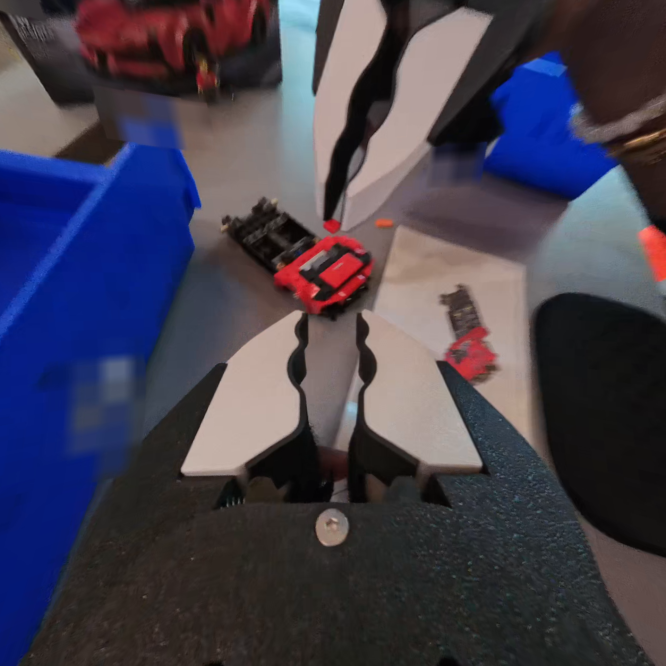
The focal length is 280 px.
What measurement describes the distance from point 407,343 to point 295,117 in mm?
378

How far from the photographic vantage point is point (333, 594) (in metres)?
0.042

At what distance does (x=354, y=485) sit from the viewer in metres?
0.153

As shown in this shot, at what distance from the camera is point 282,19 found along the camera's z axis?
40.65 inches

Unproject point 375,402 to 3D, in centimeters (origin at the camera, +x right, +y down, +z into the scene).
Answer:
(1.2, 2.0, 7.9)

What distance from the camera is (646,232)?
31.7 centimetres

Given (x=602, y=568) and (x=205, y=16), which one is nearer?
(x=602, y=568)

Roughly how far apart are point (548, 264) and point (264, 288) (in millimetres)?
273

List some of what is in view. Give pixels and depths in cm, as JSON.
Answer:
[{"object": "grey table", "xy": [252, 144], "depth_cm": 31.6}, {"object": "brick", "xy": [331, 225], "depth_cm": 15.5}, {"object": "half-built car", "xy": [306, 266], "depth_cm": 22.4}, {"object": "instruction sheet", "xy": [450, 288], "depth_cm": 24.7}]

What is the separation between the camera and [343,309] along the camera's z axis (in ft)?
0.739

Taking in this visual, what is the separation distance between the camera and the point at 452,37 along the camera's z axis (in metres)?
0.106

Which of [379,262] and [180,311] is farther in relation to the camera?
[379,262]

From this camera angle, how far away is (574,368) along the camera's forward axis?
20.3 cm

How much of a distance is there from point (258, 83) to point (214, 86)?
0.067 metres

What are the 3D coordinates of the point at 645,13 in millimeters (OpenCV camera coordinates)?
(146, -150, 131)

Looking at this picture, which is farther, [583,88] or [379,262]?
[379,262]

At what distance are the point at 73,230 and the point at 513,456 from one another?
159mm

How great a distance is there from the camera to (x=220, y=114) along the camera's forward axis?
1.102 ft
